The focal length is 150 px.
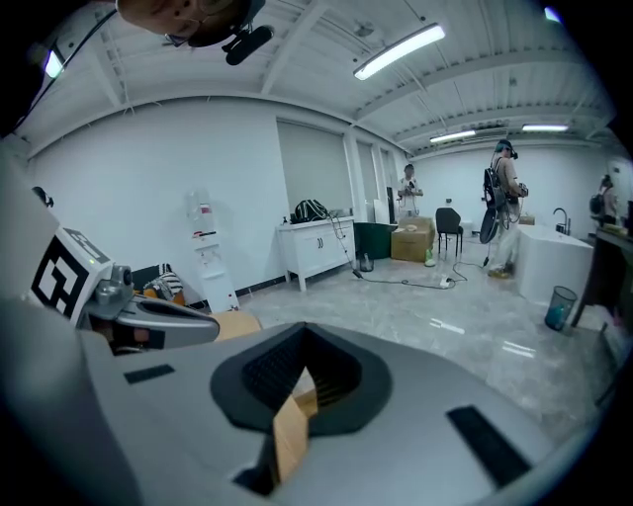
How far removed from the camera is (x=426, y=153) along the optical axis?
3.322m

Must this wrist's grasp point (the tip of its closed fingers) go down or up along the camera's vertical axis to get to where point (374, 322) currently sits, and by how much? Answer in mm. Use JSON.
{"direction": "down", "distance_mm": 488}

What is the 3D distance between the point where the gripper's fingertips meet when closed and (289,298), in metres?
1.615

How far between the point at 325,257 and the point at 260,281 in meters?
0.931

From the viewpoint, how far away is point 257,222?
184.0 cm

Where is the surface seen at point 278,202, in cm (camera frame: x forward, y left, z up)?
(194.9, 38.8, 70.0)

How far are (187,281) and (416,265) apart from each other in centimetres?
307.6

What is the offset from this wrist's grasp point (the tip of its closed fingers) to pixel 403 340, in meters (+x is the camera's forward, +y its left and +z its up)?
(0.705, -0.647, -0.527)

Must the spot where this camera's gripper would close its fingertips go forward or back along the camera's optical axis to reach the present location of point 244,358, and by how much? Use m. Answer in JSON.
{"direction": "back", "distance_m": 0.043}

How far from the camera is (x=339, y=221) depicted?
1.905 m

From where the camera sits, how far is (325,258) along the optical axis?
1.885 meters

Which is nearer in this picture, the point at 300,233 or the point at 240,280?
the point at 300,233

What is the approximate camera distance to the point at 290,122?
198.4cm

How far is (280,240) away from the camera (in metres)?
1.981

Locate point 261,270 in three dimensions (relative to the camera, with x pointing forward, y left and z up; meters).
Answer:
(1.949, 0.608, -0.225)

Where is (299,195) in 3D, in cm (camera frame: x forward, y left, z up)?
(226.4, 12.3, 92.3)

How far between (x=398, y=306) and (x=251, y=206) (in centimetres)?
194.3

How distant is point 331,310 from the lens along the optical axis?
4.294ft

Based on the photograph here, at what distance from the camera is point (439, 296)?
1.117 metres

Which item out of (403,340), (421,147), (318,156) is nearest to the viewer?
(403,340)

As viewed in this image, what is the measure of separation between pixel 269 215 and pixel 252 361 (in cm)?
198.4

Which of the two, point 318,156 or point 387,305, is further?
point 318,156

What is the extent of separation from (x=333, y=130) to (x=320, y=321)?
3304mm

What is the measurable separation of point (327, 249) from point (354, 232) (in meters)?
0.709

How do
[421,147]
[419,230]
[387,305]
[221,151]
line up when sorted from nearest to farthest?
[387,305] → [221,151] → [419,230] → [421,147]

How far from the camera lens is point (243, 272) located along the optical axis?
1.827m

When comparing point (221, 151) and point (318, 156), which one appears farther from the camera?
point (318, 156)
